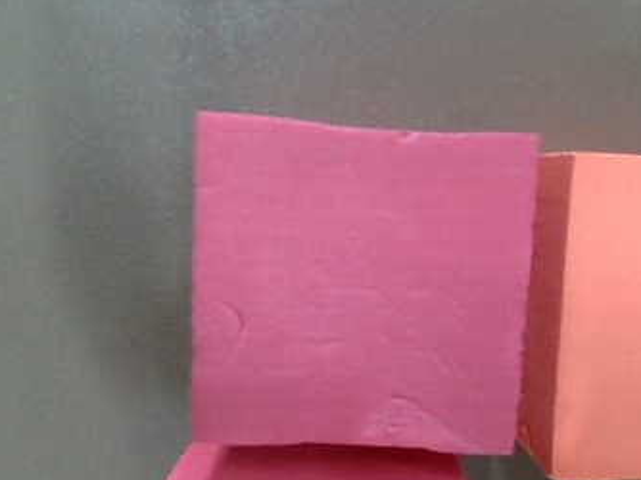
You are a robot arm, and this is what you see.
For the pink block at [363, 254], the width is 5.8 cm.
